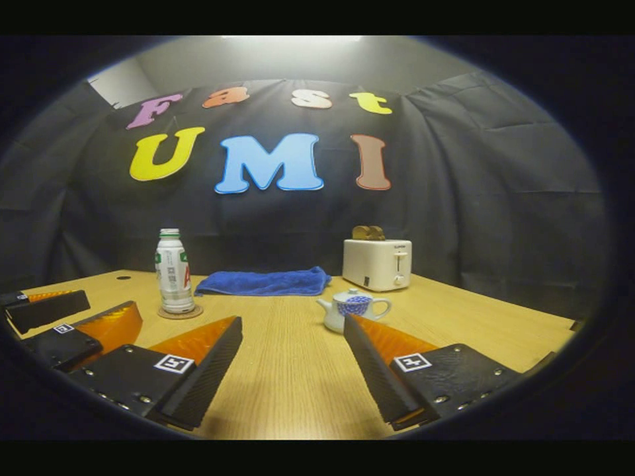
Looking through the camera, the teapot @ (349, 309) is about 11 in away.
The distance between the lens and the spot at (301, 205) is 27 in.
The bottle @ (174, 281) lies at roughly 11 in from the camera.
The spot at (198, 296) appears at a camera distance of 16 in.
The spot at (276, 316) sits 14 in from the camera.
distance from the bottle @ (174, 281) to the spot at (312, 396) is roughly 12 in
